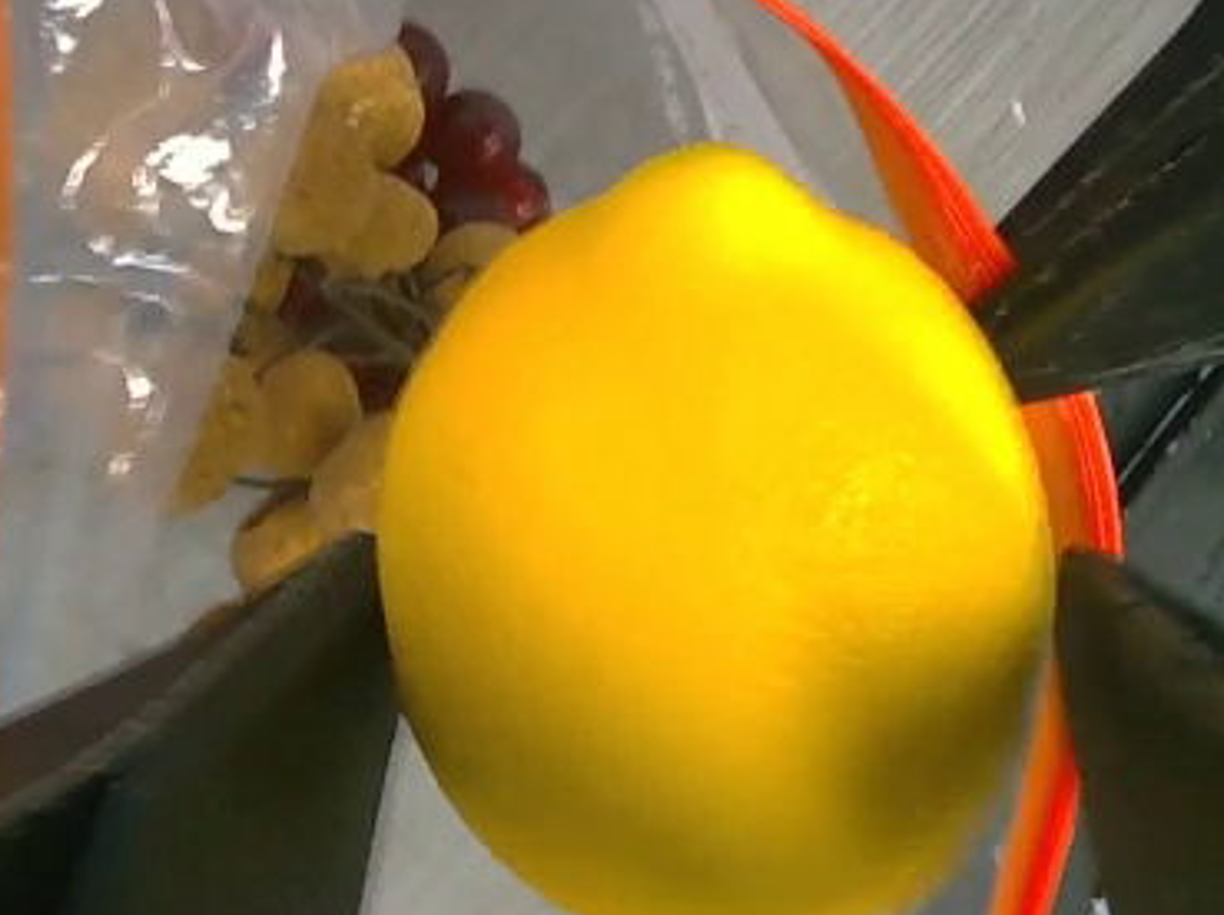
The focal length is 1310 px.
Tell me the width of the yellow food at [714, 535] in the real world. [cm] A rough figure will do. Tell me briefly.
Measured across, the yellow food at [714, 535] comes to 7 cm.
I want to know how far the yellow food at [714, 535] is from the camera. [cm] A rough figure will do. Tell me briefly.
In camera coordinates, the yellow food at [714, 535] has a depth of 12 cm.
